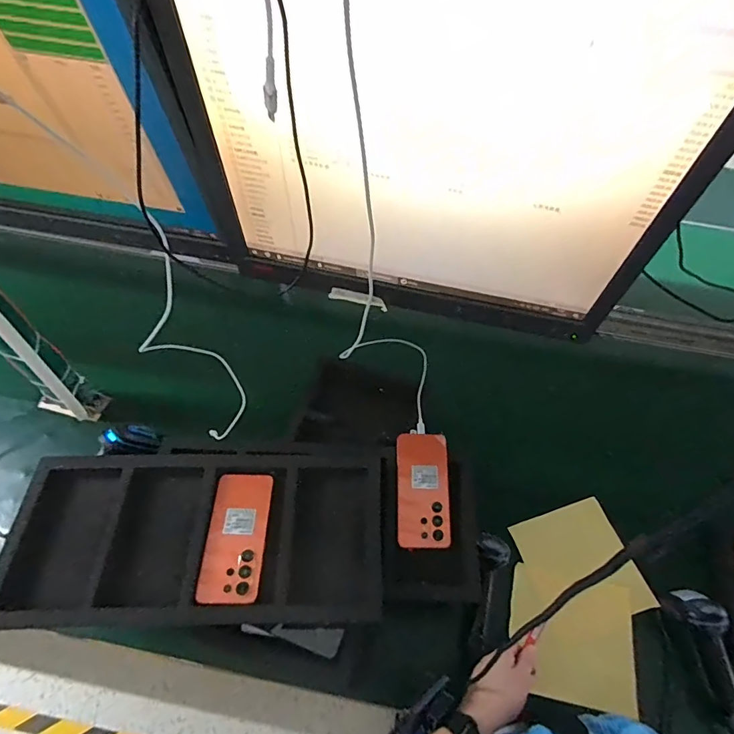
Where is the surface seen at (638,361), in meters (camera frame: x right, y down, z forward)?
(0.545, -0.008, 0.856)

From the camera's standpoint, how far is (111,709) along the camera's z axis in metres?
1.16

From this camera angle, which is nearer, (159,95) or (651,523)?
(159,95)

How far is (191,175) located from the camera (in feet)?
1.31

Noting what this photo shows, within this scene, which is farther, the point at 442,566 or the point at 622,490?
the point at 622,490

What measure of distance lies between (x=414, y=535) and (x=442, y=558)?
5.0cm

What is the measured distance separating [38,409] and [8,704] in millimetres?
951

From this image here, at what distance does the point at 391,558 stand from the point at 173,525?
30.0 cm

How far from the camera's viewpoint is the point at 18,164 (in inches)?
17.23

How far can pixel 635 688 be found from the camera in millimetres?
598

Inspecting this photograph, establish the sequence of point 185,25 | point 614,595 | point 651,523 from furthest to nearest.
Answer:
point 651,523 → point 614,595 → point 185,25

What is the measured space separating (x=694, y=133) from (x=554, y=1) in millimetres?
120

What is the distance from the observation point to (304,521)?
0.60 meters

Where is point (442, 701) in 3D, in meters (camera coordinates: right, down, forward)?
(0.082, 0.365, 0.451)

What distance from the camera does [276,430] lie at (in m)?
0.76

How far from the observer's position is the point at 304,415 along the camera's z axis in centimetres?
77.4

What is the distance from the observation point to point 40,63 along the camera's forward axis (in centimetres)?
34.9

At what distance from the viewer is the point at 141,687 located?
3.887 ft

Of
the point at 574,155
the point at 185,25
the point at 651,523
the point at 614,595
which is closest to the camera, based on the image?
the point at 185,25

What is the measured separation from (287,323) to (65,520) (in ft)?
1.40

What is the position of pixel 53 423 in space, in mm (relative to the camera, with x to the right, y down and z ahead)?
(-586, 110, 852)

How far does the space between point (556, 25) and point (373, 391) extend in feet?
1.90

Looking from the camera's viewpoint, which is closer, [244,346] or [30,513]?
[30,513]
